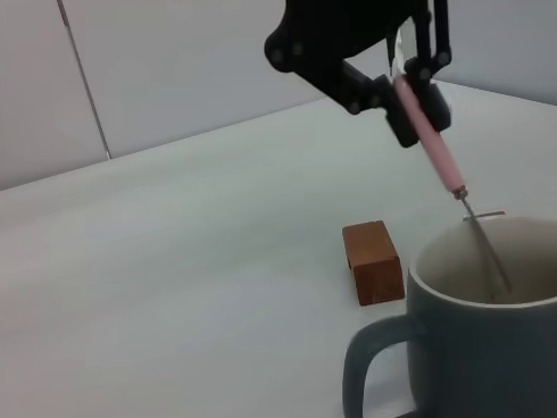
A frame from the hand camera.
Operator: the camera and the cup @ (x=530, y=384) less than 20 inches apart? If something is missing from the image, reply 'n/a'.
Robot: yes
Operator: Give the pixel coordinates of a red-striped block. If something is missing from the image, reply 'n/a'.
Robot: n/a
